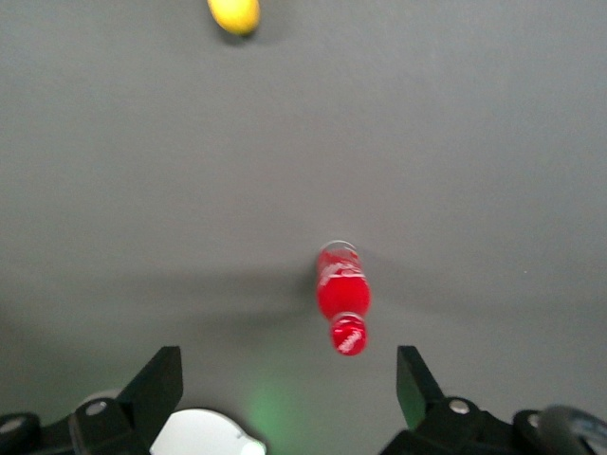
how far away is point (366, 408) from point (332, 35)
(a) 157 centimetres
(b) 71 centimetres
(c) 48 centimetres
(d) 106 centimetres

(c) 48 centimetres

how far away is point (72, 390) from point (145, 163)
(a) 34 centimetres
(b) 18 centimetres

(a) 34 centimetres

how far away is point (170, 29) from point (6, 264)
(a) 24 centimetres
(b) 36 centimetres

(b) 36 centimetres

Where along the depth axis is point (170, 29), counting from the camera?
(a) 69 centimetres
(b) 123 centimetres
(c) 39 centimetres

(c) 39 centimetres

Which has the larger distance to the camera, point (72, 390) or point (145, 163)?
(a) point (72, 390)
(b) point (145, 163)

(a) point (72, 390)

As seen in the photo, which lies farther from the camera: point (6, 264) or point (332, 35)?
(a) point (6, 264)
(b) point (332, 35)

(a) point (6, 264)

